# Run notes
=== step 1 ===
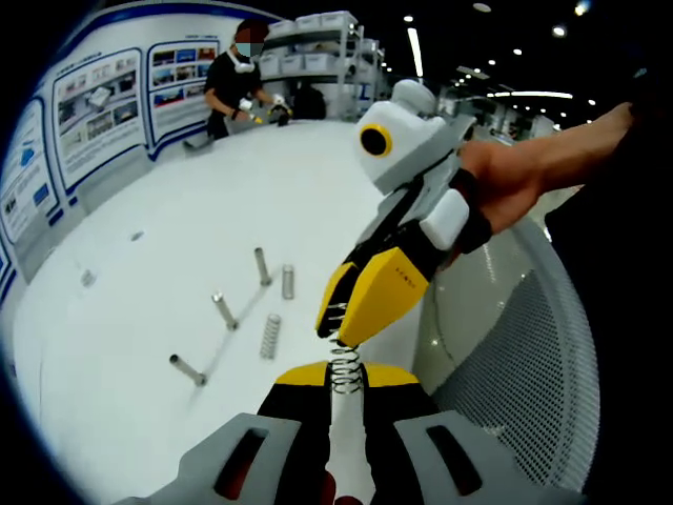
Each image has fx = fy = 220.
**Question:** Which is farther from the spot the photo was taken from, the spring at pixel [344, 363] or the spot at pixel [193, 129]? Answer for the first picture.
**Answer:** The spot at pixel [193, 129]

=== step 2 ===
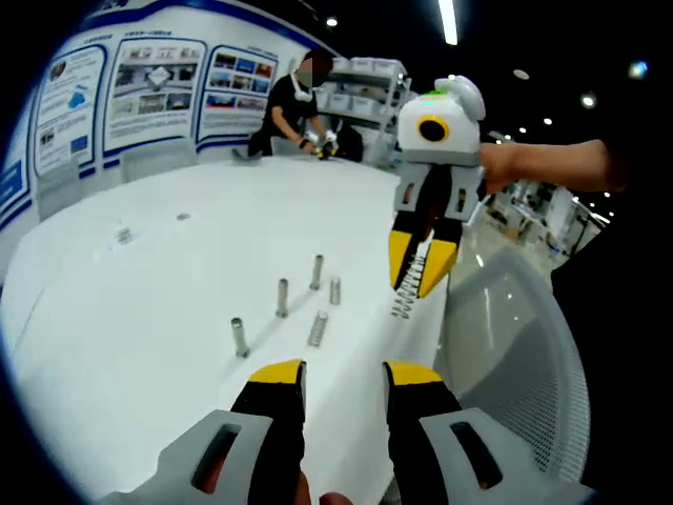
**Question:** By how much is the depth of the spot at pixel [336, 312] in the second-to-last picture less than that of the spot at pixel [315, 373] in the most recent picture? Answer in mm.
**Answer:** 104 millimetres

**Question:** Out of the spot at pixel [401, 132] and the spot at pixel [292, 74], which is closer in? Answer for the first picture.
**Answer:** The spot at pixel [401, 132]

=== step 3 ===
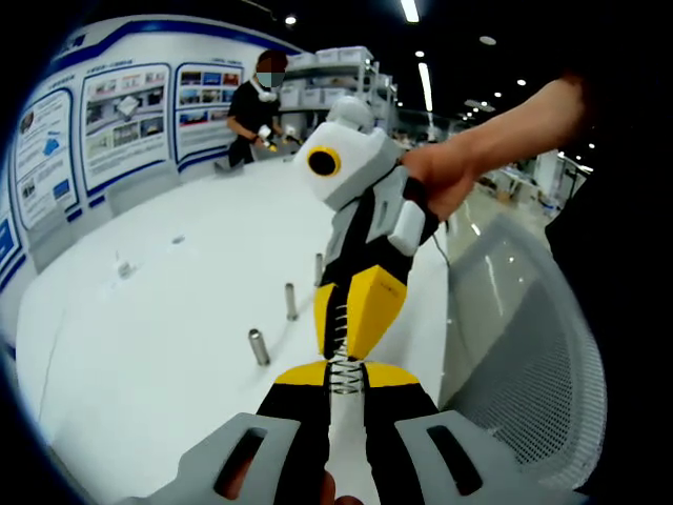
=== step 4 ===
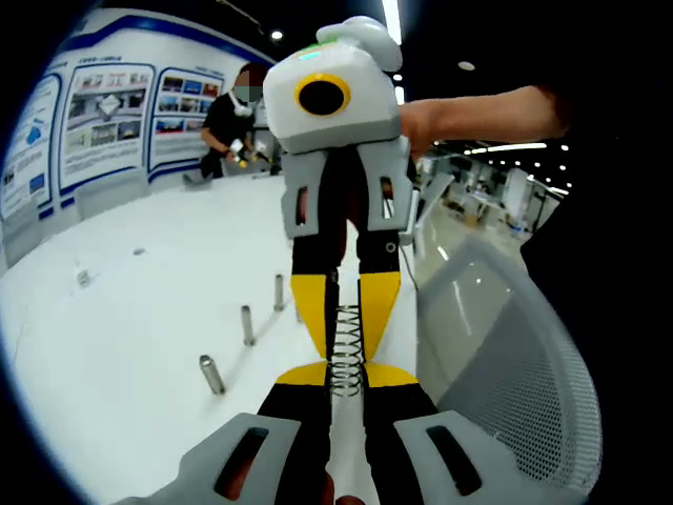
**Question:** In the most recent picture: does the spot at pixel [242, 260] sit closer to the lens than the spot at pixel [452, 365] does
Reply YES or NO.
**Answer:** NO

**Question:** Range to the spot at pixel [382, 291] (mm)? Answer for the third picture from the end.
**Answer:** About 377 millimetres

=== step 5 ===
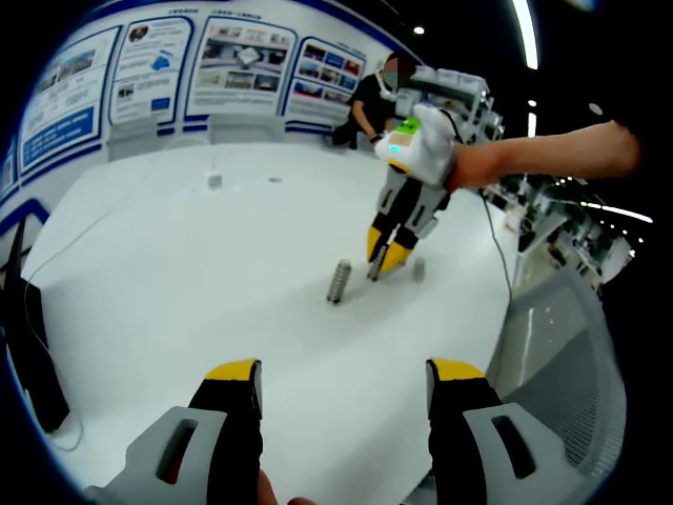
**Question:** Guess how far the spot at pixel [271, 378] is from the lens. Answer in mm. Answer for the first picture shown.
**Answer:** About 200 millimetres

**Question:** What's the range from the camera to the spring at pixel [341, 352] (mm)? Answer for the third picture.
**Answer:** About 115 millimetres

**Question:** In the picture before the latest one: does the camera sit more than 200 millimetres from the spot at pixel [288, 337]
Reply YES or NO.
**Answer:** YES

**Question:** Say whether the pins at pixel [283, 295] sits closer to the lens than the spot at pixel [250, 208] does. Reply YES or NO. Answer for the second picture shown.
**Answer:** YES

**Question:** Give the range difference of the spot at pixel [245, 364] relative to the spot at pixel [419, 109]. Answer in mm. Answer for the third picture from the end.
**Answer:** About -4538 millimetres

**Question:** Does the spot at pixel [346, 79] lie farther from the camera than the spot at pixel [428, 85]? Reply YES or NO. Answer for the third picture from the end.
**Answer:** NO

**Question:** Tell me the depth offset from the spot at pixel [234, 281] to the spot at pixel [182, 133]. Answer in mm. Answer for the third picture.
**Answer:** About 1202 millimetres

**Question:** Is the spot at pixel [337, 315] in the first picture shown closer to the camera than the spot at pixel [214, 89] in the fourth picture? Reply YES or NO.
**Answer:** YES

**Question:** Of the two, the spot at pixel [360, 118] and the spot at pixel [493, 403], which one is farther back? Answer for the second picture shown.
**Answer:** The spot at pixel [360, 118]

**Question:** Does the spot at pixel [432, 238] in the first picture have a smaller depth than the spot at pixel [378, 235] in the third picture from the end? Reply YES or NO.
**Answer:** YES

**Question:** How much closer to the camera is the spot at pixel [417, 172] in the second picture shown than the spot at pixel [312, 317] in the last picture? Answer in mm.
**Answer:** 42 millimetres

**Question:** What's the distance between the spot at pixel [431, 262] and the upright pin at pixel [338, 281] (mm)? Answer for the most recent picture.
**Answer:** About 240 millimetres

